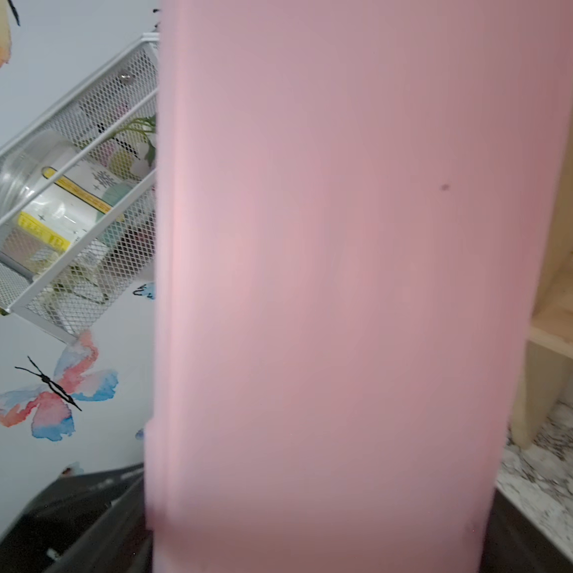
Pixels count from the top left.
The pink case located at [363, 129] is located 9 cm from the end effector's fingertips.
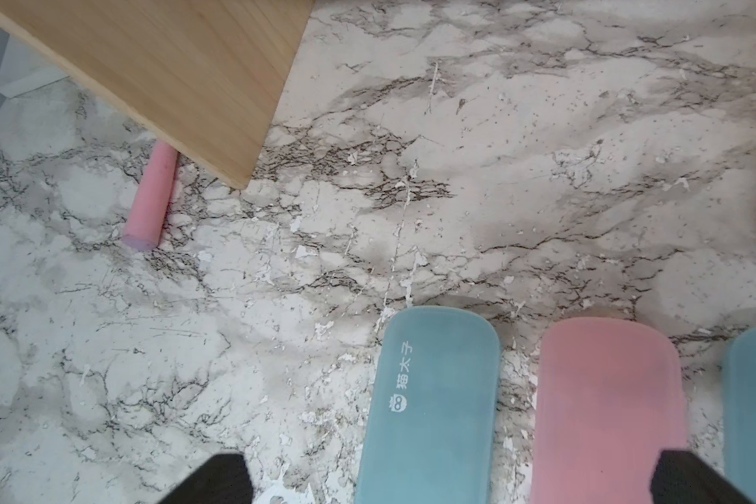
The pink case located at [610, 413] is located 17 cm from the end effector's fingertips.
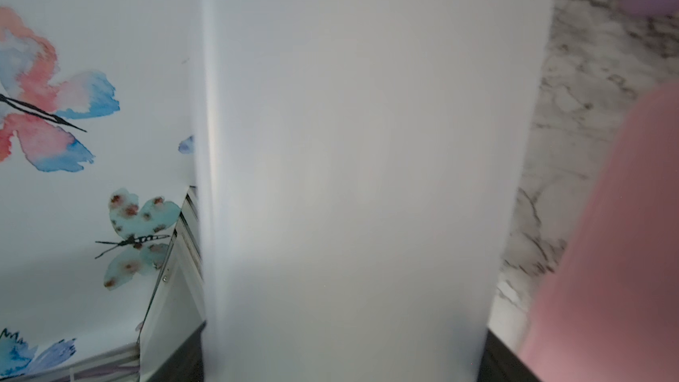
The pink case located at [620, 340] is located 14 cm from the end effector's fingertips.
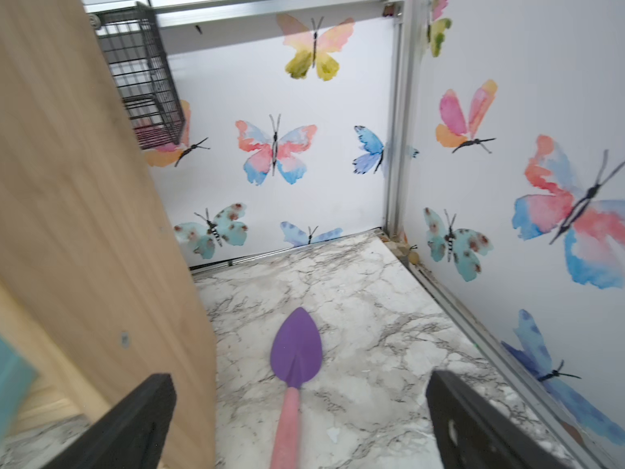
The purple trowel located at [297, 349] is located 30 cm from the end effector's fingertips.
